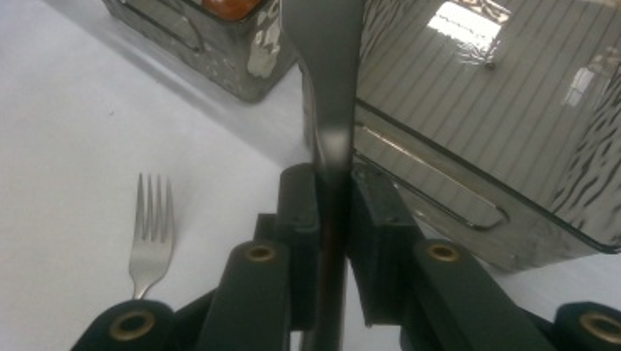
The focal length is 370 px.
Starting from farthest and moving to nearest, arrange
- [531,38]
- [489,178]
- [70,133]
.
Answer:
[531,38] → [70,133] → [489,178]

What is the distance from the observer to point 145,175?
9.09 inches

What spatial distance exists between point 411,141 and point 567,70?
18.8 centimetres

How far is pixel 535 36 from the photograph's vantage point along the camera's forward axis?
280mm

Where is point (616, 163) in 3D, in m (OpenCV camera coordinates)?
(0.152, -0.006, 0.187)

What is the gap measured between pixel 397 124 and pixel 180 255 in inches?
5.61

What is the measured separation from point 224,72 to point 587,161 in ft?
0.72

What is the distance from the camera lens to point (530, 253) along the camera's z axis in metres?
0.18

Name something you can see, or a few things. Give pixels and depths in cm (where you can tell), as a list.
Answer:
- bin (531,219): 15.6 cm
- knife (324,41)

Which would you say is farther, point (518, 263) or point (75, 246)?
point (75, 246)

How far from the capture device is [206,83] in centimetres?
25.7

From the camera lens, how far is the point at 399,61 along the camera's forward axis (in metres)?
0.27

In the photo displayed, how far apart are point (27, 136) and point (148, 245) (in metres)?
0.12

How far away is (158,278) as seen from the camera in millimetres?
207

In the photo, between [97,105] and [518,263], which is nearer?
[518,263]

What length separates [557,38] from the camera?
280mm

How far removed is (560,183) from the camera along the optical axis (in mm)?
231

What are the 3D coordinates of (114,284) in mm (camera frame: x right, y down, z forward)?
(-111, 62, 206)
